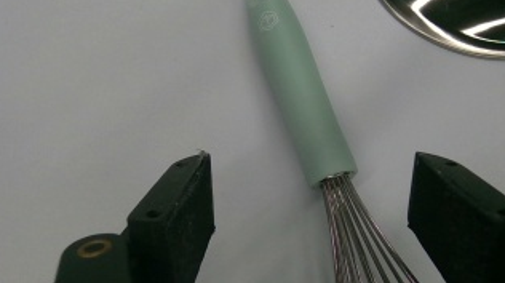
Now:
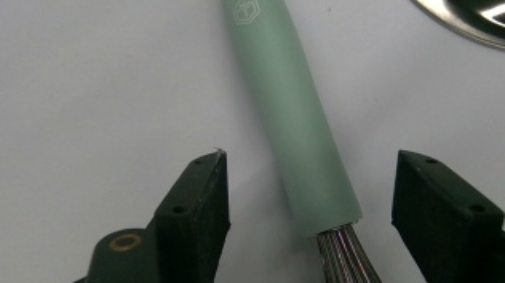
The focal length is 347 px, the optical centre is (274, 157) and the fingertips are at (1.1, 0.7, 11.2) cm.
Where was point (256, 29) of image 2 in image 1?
[276, 35]
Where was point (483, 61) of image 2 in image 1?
[460, 66]
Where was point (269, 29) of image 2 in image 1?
[285, 34]
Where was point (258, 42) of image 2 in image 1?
[276, 43]
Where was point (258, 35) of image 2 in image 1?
[277, 40]
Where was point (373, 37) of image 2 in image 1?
[368, 47]
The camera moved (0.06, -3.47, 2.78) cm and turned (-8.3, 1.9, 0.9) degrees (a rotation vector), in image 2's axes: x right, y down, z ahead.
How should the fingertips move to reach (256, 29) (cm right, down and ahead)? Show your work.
Match in image 1: (276, 35)
Lens distortion: small
With the camera's turn undone = (276, 35) rotated by (8.3, -1.9, -0.9) degrees = (262, -25)
Disparity in y = -25 - 29 = -54 px
Pixels from centre = -25 - 157 = -182 px
Depth = (focal length × move down - pixels from centre × move ahead) / disparity = (347 × (-3.47) - (-182) × 2.78) / (-54) = (-1204.09 - (-505.96)) / (-54) = -698.13 / (-54) = 12.9 cm
Right of the camera = (x - centre x) × depth / focal length = (256 - 274) × 12.9 / 347 = -0.7 cm
Down from the camera = (y - centre y) × depth / focal length = (29 - 157) × 12.9 / 347 = -4.8 cm
From the fingertips = (right, down, depth) - fingertips = (-0.7, -4.8, 12.9) - (1.1, 0.7, 11.2) = (-1.8, -5.5, 1.7) cm
If I closed now, would that point be between the fingertips? no
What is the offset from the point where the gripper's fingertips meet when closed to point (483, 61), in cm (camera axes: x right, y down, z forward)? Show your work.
Match in image 1: (460, 66)
Lens distortion: small
With the camera's turn undone = (460, 66) rotated by (8.3, -1.9, -0.9) degrees = (452, 9)
Disparity in y = 9 - 61 = -52 px
Pixels from centre = 9 - 157 = -148 px
Depth = (focal length × move down - pixels from centre × move ahead) / disparity = (347 × (-3.47) - (-148) × 2.78) / (-52) = (-1204.09 - (-411.44)) / (-52) = -792.65 / (-52) = 15.2 cm
Right of the camera = (x - centre x) × depth / focal length = (483 - 274) × 15.2 / 347 = 9.2 cm
Down from the camera = (y - centre y) × depth / focal length = (61 - 157) × 15.2 / 347 = -4.2 cm
From the fingertips = (right, down, depth) - fingertips = (9.2, -4.2, 15.2) - (1.1, 0.7, 11.2) = (8.1, -4.9, 4.0) cm
If I closed now, would that point be between the fingertips? no
